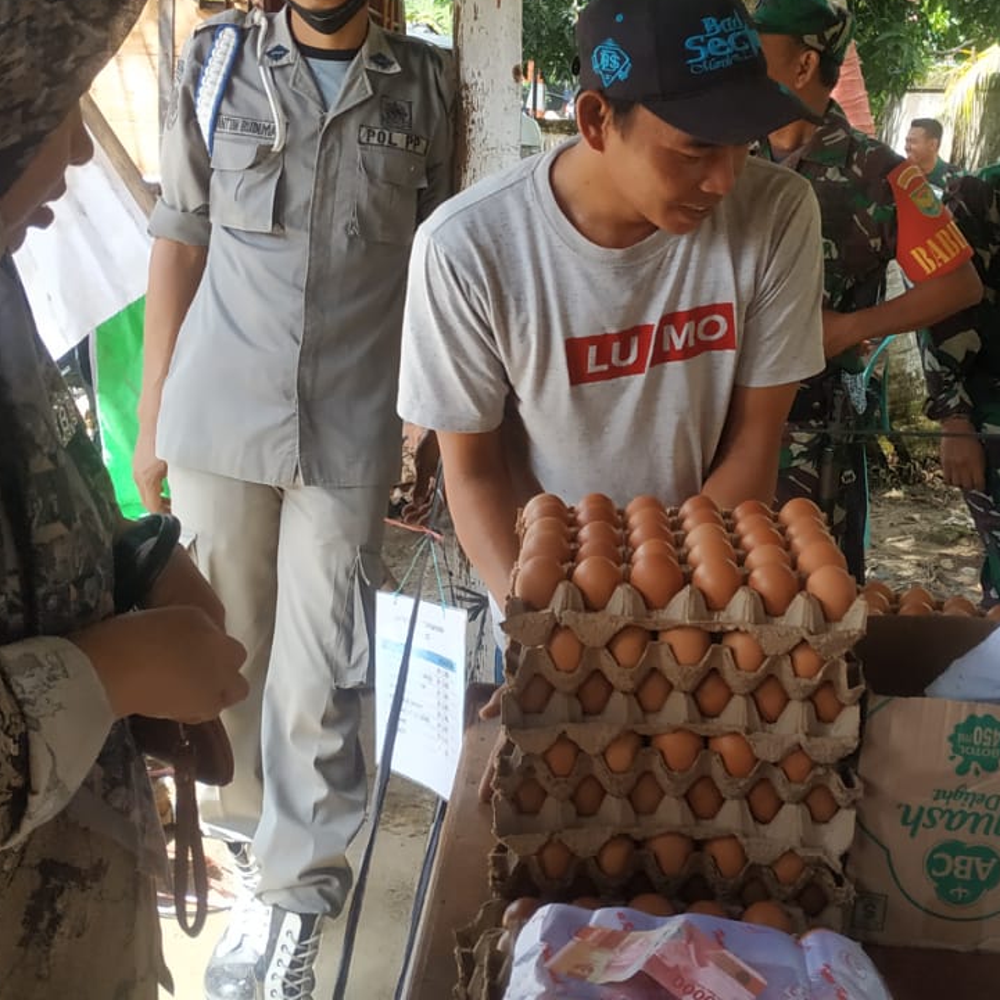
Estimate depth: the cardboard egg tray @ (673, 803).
The cardboard egg tray @ (673, 803) sits about 4.0 feet away.
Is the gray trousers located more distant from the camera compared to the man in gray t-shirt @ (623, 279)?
Yes.
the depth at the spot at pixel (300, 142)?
Around 7.4 feet.
